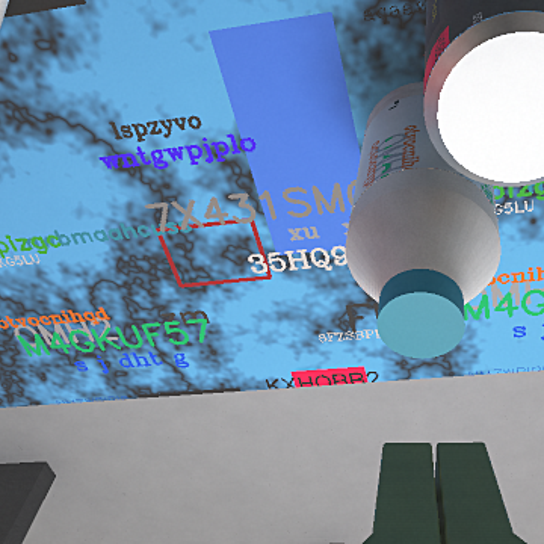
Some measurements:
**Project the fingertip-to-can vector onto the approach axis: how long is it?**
9.9 cm.

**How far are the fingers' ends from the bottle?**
12.8 cm.

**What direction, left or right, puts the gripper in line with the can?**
Right.

